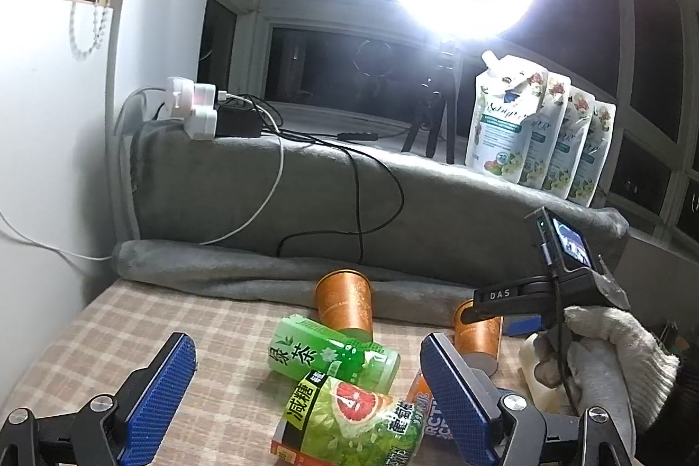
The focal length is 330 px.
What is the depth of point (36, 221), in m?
0.30
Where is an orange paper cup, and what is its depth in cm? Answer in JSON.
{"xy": [342, 293], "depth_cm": 37.3}
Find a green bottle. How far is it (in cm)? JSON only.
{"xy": [303, 346], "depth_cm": 29.8}
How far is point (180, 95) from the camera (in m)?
0.36
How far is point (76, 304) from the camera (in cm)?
39.6
